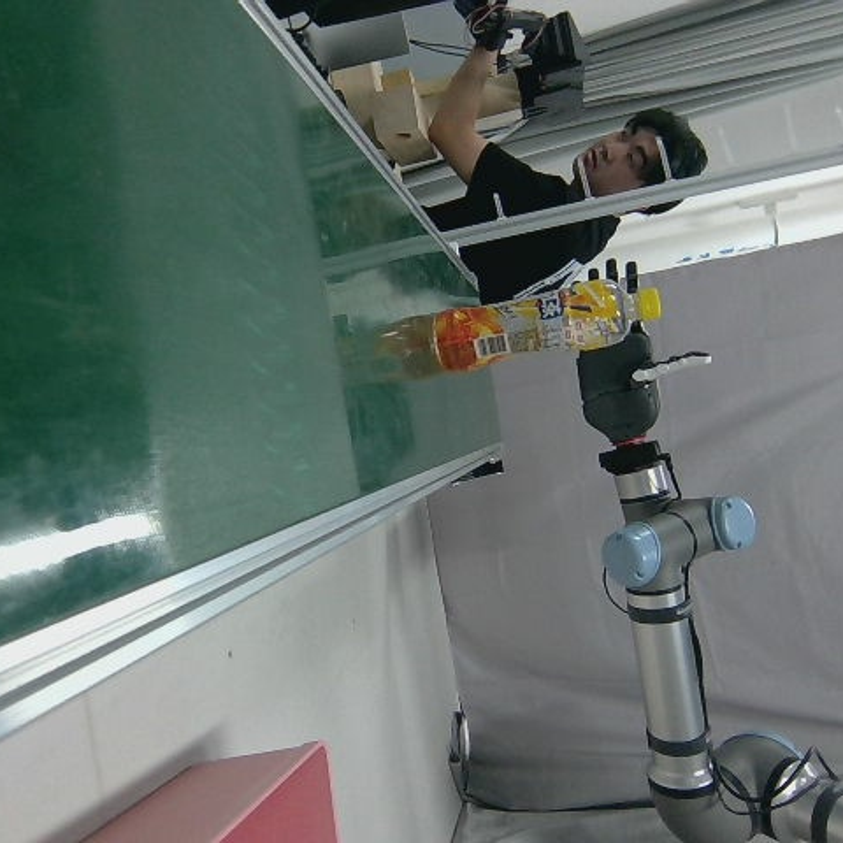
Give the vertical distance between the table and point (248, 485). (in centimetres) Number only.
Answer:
0.0
